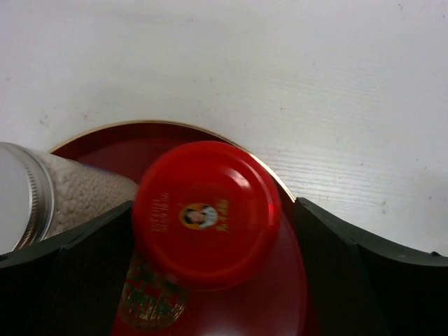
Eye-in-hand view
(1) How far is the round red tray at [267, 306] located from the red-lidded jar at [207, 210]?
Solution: about 166 mm
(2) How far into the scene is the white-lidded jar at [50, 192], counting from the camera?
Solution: about 117 mm
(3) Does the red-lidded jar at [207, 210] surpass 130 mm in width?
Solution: no
